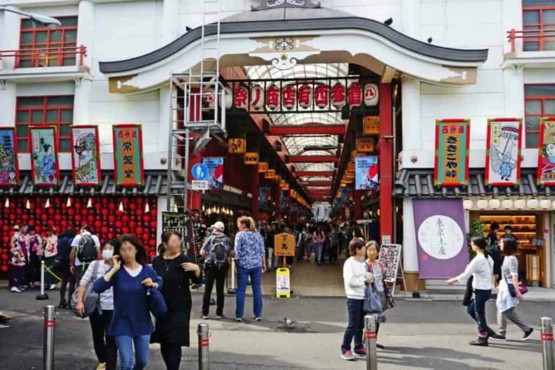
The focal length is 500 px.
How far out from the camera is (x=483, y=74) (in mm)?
14320

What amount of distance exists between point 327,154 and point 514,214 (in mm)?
28754

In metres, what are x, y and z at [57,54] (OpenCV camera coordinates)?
(-7.29, -4.32, 16.42)

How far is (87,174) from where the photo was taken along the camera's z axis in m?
15.2

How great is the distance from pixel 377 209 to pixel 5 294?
12803 millimetres

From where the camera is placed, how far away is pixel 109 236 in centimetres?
1542

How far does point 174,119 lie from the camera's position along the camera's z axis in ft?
49.9

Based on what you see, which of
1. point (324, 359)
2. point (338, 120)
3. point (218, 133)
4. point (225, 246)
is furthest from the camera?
point (338, 120)

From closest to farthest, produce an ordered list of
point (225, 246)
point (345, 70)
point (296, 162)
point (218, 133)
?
1. point (225, 246)
2. point (218, 133)
3. point (345, 70)
4. point (296, 162)

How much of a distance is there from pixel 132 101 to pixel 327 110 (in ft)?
20.5

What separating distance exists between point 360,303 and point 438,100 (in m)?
9.03

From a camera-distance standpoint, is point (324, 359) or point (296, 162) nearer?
point (324, 359)

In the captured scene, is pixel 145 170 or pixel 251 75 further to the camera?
pixel 251 75

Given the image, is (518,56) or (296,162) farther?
(296,162)

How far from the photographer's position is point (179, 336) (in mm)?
5340

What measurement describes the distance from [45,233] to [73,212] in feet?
3.45

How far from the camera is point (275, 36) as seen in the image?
1395 centimetres

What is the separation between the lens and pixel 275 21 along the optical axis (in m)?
13.8

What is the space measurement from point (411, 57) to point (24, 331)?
11.3 meters

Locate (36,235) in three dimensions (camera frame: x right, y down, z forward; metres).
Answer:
(-7.11, 1.49, 14.65)

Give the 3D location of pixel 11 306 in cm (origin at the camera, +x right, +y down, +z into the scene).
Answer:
(-617, 281, 1149)

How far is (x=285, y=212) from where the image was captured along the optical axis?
147 ft

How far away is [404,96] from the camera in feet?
47.4
